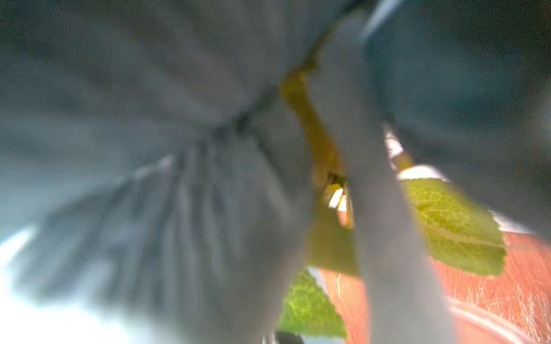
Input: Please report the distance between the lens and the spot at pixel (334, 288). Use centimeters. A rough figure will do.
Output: Around 32 cm.
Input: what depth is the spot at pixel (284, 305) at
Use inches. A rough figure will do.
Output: Looks like 3 in.
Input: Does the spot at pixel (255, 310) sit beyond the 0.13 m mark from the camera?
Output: No
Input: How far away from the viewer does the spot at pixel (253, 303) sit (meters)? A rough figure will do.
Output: It's about 0.07 m away.
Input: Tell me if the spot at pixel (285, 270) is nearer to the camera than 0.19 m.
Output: Yes
